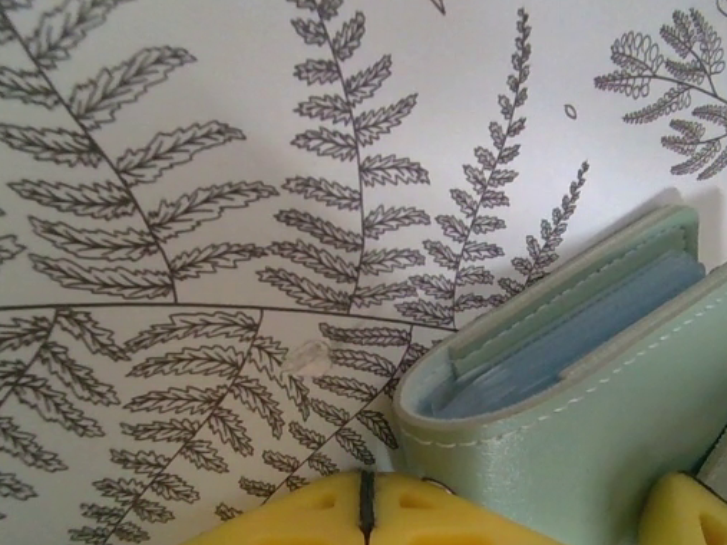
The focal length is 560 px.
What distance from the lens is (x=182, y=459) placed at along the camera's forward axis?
75mm

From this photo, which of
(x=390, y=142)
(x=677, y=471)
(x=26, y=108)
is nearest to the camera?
(x=26, y=108)

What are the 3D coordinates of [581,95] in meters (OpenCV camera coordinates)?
(0.035, -0.028, 0.091)

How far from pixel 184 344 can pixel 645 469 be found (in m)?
0.08

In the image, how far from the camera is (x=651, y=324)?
91 mm

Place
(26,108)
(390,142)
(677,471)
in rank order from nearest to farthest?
1. (26,108)
2. (390,142)
3. (677,471)

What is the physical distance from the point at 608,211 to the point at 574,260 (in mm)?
11

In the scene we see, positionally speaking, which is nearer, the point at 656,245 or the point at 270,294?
the point at 270,294

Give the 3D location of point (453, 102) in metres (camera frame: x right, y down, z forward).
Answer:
(0.013, -0.024, 0.080)

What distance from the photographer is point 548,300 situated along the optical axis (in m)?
0.10

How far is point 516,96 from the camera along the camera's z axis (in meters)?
0.09

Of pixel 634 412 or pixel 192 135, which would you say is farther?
pixel 634 412

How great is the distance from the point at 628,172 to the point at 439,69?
0.152 feet

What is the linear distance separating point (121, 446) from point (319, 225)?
1.51 inches

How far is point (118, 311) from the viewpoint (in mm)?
65

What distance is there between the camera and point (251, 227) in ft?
0.23

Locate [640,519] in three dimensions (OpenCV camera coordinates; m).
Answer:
(0.053, 0.048, 0.106)

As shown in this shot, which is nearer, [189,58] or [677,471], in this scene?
[189,58]

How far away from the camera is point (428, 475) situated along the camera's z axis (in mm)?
83

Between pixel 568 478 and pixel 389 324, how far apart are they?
0.123 ft

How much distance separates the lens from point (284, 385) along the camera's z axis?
79mm

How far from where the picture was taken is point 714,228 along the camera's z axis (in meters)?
0.12
